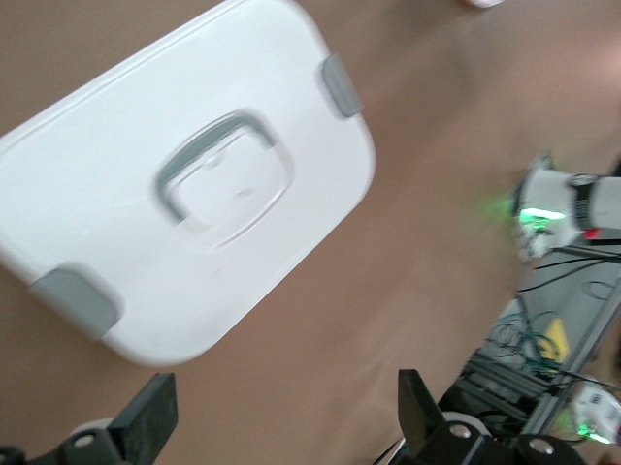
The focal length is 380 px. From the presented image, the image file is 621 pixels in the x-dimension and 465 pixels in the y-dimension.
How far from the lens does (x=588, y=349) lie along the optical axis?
1079 millimetres

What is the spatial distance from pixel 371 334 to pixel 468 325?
292 millimetres

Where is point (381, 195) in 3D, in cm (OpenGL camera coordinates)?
(11.7, 7.1, -64.6)

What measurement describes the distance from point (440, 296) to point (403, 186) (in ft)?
0.860

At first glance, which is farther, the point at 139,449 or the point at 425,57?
the point at 425,57

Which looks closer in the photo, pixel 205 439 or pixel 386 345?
pixel 205 439

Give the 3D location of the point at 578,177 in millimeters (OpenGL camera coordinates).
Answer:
(509, 113, -715)

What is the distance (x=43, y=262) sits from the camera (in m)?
0.280

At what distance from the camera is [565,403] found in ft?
3.484

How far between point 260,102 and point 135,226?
0.156m

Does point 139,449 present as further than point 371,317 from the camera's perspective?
No

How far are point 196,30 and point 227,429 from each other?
53.1cm

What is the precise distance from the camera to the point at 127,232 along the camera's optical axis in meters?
0.307

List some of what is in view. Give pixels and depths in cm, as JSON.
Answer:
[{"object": "white box", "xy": [183, 194], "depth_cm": 32.7}]

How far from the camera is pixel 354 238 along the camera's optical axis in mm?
631

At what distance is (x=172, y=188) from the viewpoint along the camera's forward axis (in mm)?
321

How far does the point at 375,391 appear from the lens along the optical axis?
726 millimetres

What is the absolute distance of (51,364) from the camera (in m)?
0.429
